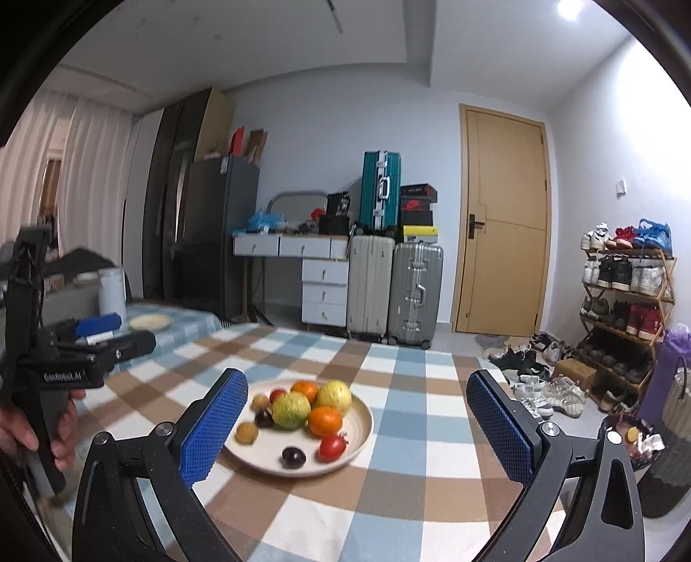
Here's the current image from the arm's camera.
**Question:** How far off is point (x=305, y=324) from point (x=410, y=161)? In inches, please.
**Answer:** 67 inches

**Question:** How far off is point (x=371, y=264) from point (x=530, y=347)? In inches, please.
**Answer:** 55 inches

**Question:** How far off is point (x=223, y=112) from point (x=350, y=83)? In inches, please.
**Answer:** 56 inches

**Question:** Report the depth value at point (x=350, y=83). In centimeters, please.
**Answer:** 204 centimeters

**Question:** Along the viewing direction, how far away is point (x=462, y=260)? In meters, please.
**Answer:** 2.22 meters

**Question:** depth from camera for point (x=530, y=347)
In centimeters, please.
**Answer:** 173 centimeters

